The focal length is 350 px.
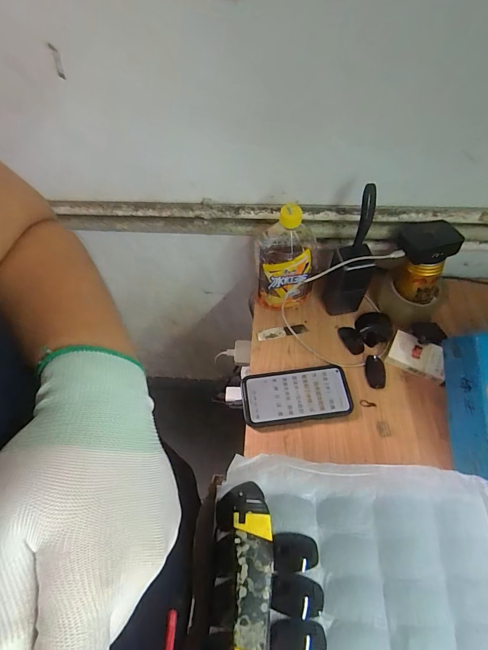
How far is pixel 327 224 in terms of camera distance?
22.11 inches

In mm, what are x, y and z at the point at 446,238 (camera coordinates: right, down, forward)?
(291, -125, 498)

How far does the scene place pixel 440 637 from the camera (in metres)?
0.309

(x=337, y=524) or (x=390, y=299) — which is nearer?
(x=337, y=524)

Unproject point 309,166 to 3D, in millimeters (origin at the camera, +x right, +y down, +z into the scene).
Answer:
(93, -225, 493)

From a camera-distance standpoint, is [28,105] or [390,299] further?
[390,299]

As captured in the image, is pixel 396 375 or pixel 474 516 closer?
pixel 474 516

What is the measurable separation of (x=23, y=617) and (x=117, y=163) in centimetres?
54.4

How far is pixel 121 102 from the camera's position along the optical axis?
43.5cm

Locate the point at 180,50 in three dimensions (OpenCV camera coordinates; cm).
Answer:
(-6.3, -27.6, 34.7)

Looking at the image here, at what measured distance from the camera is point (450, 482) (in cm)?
35.1

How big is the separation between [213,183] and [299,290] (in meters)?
0.217

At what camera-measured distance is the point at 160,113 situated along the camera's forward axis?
44.1 centimetres

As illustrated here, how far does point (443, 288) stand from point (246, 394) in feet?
1.292

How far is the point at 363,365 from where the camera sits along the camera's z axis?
572 mm

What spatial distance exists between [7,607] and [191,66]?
0.444 metres

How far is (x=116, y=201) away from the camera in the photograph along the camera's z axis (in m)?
0.566

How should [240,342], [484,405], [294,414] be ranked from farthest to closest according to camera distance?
1. [240,342]
2. [294,414]
3. [484,405]

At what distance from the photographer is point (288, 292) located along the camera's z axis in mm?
570

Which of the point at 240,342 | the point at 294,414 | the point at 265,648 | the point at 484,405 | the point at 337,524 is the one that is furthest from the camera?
the point at 240,342

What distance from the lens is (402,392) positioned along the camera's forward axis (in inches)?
21.38

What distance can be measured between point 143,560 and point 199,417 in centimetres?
118.7

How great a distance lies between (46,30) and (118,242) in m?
0.324
